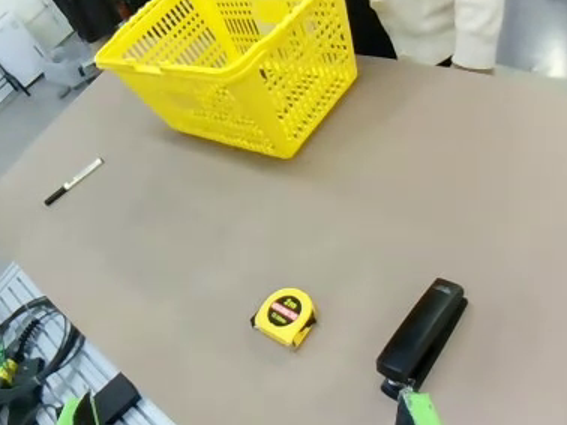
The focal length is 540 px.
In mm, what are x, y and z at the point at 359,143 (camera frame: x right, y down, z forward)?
(101, -92, 720)

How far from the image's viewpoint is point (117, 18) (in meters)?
2.589

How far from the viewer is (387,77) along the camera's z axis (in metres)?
0.785

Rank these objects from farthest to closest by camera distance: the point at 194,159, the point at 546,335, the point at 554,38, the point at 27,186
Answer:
the point at 554,38, the point at 27,186, the point at 194,159, the point at 546,335

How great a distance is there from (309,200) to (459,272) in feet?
0.736

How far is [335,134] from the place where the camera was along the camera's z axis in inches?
29.49

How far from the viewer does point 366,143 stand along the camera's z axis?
715mm

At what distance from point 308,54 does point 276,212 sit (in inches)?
8.19

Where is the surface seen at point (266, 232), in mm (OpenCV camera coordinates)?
(-21, 24, 686)

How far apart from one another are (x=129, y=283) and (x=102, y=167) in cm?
31.2

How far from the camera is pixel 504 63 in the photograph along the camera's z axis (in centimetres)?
206.2

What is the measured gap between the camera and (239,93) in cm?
63.9

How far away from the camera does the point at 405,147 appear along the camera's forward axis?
68.1 cm

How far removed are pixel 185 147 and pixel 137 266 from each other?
23.3 centimetres

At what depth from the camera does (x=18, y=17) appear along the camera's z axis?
13.070ft

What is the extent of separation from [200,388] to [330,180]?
305mm

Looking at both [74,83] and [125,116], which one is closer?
[125,116]

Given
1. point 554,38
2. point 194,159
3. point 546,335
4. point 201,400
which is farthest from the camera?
point 554,38

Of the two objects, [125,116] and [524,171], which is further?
[125,116]

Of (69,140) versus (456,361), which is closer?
(456,361)

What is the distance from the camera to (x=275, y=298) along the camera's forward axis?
58.7 cm

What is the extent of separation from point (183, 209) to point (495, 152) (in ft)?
1.432

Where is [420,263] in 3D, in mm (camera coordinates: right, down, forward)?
(146, 53, 566)
